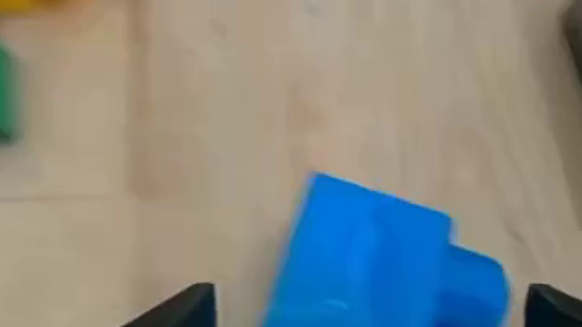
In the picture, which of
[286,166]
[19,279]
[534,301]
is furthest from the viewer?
[286,166]

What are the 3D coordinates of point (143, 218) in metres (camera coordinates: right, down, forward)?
(-0.042, 0.016, 0.156)

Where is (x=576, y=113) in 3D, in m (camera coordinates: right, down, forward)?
(0.101, -0.018, 0.186)

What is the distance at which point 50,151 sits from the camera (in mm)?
164

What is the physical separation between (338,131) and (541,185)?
0.069 m

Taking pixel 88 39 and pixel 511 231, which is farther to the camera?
pixel 88 39

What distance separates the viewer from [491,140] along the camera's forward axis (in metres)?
0.178

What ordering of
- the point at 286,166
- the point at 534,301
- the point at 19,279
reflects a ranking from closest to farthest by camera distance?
the point at 534,301, the point at 19,279, the point at 286,166

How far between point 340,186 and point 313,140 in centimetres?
4.4

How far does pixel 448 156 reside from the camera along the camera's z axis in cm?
17.4

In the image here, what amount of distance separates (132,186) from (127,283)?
2.9cm

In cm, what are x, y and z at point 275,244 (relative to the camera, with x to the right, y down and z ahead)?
(-0.4, 2.4, 15.5)

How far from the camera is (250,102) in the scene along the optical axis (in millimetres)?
178

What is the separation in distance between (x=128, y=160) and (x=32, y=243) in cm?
3.6

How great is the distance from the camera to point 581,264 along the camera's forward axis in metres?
0.159

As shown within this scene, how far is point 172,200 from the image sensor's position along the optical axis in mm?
159

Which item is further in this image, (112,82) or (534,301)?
(112,82)

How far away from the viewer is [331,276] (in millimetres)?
117

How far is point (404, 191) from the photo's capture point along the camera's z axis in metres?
0.166

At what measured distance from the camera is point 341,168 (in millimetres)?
169

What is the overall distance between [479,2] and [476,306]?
5.21 inches

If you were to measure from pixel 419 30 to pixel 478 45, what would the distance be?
2.2cm
